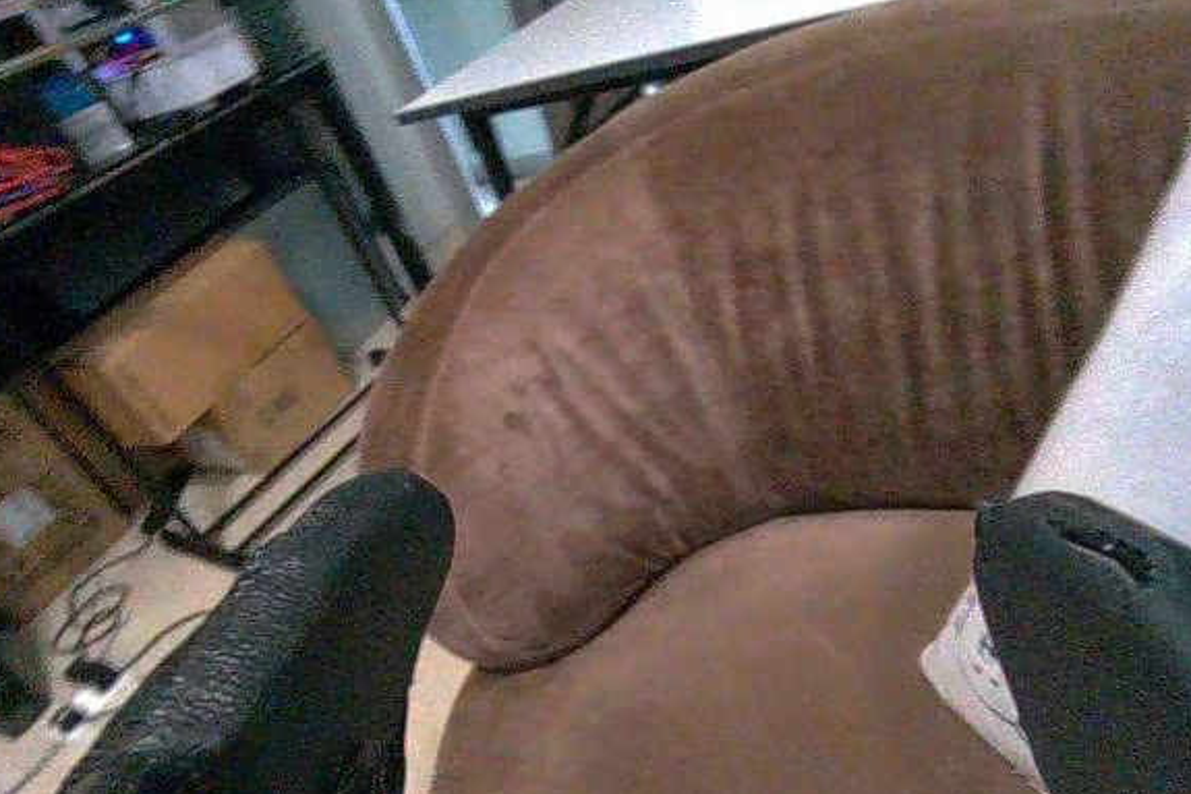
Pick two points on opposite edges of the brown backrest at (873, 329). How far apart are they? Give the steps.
Physical size ≈ 40.5 cm
Edge pixels: (768, 44), (939, 505)
Size in the image = √((939 - 768)² + (505 - 44)²) = 492 px
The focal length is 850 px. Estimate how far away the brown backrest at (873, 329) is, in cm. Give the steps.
Distance = focal length × physical size / size in the image = 850 × 40.5 / 492 = 70.0 cm
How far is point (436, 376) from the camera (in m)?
0.65
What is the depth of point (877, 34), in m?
0.64
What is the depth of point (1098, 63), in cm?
55.8
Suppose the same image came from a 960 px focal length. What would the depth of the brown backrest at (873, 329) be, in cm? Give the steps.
Distance = focal length × physical size / size in the image = 960 × 40.5 / 492 = 79.0 cm
